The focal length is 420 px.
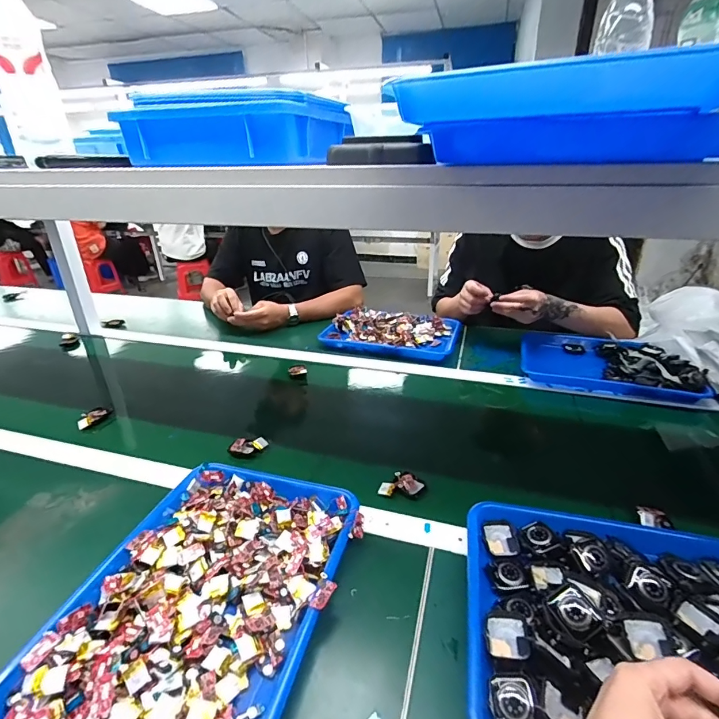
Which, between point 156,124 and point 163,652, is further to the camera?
point 156,124

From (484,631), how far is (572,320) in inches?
26.68

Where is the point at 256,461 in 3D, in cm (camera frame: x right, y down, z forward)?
(-16.0, 15.8, 64.7)

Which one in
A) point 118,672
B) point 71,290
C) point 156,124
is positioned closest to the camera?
point 118,672

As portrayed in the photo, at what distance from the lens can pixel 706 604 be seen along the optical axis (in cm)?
38.0

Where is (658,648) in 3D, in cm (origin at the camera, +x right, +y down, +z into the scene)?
(25.6, 24.7, 35.6)

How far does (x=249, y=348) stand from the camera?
110.3cm

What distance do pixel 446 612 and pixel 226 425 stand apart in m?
1.075

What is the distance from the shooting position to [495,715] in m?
0.326

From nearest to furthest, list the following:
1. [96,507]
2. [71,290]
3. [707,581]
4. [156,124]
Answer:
1. [707,581]
2. [156,124]
3. [96,507]
4. [71,290]

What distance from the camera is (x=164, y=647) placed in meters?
0.379

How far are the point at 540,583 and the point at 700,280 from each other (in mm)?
1442

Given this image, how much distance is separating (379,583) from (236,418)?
101.7 cm

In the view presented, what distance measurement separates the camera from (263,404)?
1.403 metres

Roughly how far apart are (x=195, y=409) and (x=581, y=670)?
1.208 meters

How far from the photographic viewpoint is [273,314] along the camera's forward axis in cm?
107.7

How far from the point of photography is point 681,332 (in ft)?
2.371

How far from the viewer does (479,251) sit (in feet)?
3.499

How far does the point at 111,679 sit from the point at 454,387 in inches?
33.98

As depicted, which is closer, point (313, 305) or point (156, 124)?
point (156, 124)

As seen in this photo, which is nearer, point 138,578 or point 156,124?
point 138,578

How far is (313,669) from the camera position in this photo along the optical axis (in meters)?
0.391

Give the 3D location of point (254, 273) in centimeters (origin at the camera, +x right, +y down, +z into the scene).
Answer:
(-33.9, -27.7, 134.3)
